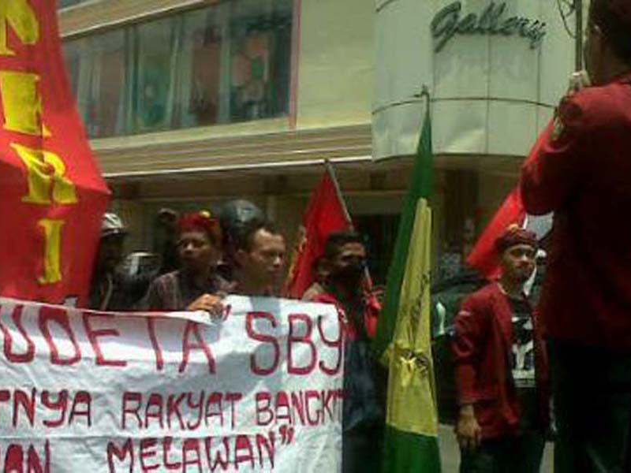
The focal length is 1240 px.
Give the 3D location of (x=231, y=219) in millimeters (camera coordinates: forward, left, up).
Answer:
(5084, 345, 70)

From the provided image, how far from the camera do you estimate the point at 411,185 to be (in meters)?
4.88

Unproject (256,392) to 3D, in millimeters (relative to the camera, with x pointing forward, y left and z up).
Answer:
(4557, 217, -574)

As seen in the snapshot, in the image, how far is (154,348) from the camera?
14.1ft

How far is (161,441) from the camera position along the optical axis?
14.0 ft

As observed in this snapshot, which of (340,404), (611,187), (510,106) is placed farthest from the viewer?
(510,106)

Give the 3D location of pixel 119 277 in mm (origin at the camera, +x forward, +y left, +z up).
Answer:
(6451, 1023, -212)

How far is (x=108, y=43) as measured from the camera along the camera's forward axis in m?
25.4

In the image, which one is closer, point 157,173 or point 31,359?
point 31,359

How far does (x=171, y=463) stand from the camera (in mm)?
4294

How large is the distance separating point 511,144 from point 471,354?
11901 millimetres

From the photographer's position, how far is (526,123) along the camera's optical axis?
17048mm

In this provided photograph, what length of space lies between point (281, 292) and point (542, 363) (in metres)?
1.30

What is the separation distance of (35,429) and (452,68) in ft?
44.8

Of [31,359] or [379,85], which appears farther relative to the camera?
[379,85]

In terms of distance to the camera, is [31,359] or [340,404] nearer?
[31,359]

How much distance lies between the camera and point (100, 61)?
2569 cm

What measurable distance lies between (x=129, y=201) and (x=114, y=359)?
2206cm

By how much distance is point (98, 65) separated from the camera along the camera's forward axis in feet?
84.7

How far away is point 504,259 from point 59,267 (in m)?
2.18

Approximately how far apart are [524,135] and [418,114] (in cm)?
149

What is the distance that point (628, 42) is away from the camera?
10.5ft

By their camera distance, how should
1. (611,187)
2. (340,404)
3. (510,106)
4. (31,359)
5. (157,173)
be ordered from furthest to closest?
1. (157,173)
2. (510,106)
3. (340,404)
4. (31,359)
5. (611,187)
